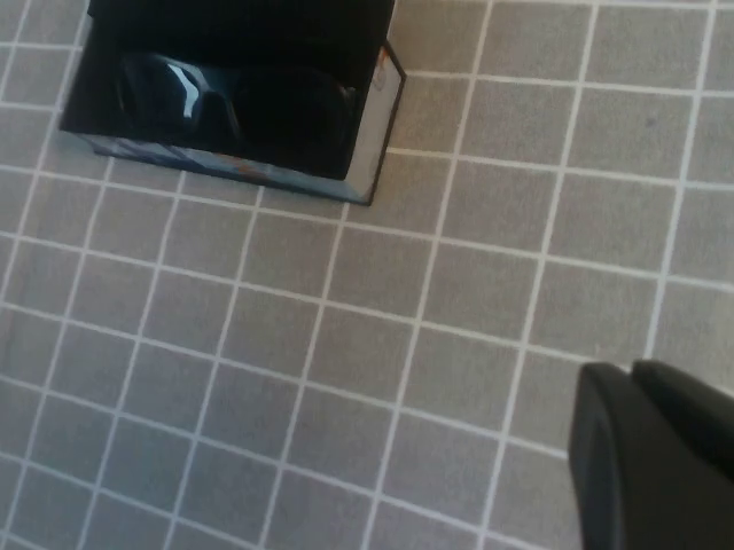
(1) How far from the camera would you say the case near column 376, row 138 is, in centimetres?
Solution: 32.9
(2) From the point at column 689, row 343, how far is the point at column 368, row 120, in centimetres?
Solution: 16.7
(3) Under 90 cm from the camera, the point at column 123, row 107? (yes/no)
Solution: yes
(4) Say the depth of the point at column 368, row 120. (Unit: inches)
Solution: 12.4
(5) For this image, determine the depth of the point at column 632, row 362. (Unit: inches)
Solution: 11.3
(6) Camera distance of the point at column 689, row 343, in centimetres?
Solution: 28.3
